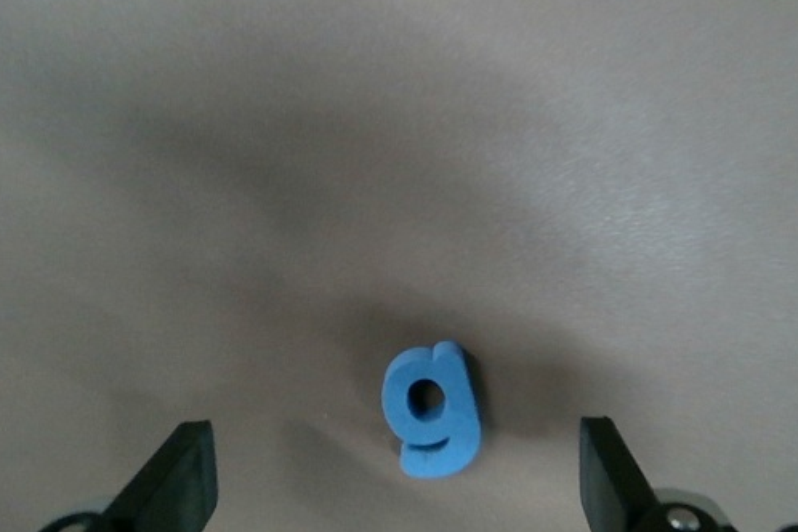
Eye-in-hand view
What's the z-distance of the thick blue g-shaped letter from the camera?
approximately 0.162 m
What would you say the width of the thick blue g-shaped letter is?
approximately 0.024 m
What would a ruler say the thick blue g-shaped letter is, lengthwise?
approximately 0.034 m
